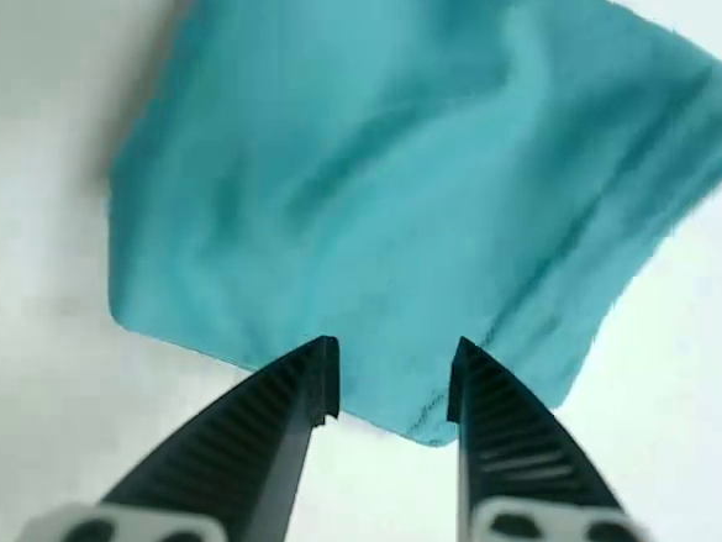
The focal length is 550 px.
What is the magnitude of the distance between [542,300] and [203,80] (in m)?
0.134

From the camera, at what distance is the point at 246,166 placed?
0.171 metres

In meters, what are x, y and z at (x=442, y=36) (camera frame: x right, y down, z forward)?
(0.026, -0.073, 0.175)

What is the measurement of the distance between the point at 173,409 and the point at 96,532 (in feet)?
0.483

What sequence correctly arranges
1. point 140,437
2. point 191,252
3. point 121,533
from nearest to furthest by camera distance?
point 121,533
point 191,252
point 140,437

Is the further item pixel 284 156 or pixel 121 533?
pixel 284 156

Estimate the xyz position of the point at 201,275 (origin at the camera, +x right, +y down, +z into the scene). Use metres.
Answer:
(-0.049, 0.002, 0.174)

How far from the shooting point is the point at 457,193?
0.619ft

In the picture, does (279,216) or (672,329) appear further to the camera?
(672,329)

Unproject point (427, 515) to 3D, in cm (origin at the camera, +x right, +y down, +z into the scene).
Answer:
(2.9, 10.7, 24.3)

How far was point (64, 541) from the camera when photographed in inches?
2.77

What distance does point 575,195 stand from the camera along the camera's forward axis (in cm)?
19.2

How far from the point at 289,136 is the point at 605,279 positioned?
122 millimetres

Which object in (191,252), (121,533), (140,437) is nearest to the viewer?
(121,533)

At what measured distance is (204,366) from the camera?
8.33 inches

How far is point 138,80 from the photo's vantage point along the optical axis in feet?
0.607

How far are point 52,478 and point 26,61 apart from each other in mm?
149

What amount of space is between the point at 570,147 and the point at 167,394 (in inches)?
6.72

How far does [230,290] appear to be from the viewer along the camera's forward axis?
0.178 meters

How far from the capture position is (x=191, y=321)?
0.578 ft

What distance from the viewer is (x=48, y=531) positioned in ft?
0.236

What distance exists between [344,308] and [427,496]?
0.103 m
